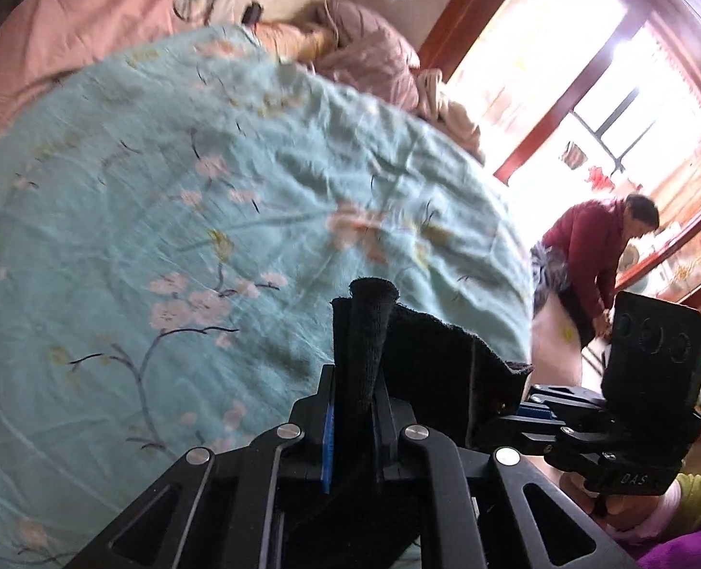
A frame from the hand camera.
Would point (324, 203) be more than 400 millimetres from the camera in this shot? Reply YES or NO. NO.
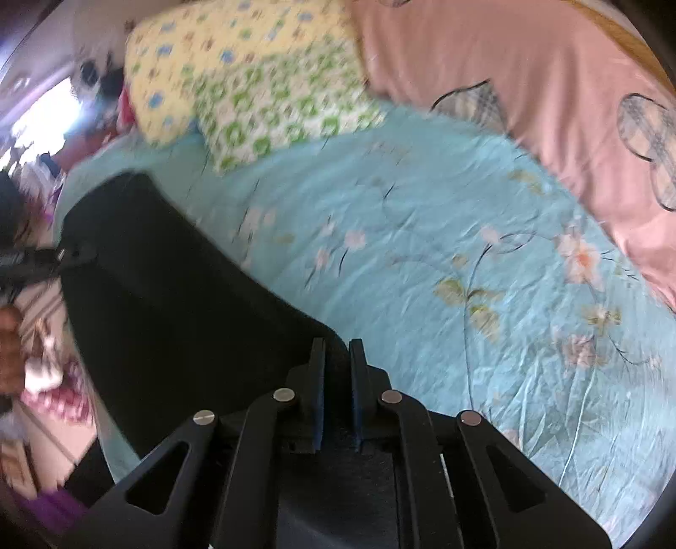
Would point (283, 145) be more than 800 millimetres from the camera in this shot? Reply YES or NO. NO.
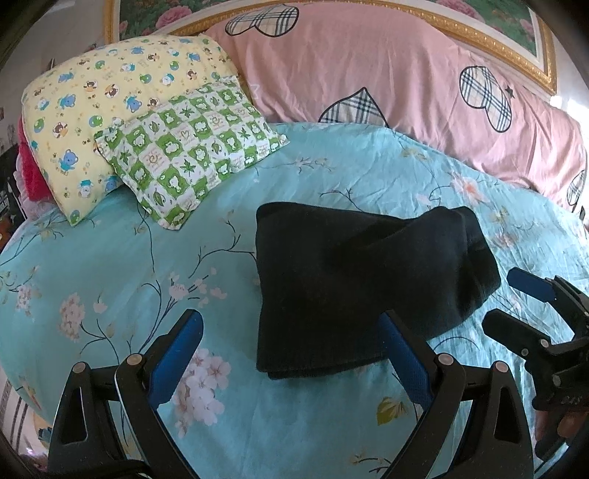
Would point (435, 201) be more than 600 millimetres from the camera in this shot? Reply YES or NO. NO.
